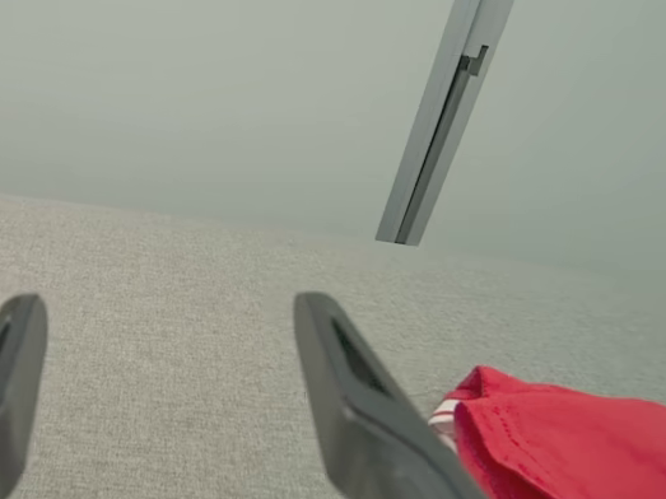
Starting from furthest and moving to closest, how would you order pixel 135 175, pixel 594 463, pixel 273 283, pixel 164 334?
pixel 135 175 → pixel 273 283 → pixel 164 334 → pixel 594 463

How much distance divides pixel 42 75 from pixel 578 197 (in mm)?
684

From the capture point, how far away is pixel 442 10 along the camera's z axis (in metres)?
0.730

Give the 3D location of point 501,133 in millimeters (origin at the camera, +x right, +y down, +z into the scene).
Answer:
(198, -142, 825)

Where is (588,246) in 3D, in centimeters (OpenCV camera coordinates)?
(33.1, -0.5, 93.2)

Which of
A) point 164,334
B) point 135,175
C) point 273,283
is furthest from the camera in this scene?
point 135,175

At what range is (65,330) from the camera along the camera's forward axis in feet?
0.990

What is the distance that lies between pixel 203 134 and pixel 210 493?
0.539 m

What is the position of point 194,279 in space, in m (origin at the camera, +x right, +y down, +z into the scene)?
(-0.086, 0.020, 0.383)

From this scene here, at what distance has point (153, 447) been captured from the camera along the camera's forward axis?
250 millimetres

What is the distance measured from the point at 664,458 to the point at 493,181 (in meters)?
0.598

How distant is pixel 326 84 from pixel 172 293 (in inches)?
17.13

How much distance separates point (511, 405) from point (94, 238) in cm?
26.9

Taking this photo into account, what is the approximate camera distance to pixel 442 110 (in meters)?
0.799

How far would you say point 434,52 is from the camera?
2.460ft

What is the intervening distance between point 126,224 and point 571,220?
0.648 m

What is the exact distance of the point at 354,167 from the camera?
789 mm

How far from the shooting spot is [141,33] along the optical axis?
0.643 m

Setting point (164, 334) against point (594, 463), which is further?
point (164, 334)

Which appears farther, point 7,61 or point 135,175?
point 135,175

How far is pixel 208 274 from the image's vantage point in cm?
39.4

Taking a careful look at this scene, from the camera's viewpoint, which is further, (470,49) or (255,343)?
(470,49)

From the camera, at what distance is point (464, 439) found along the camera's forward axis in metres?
0.286
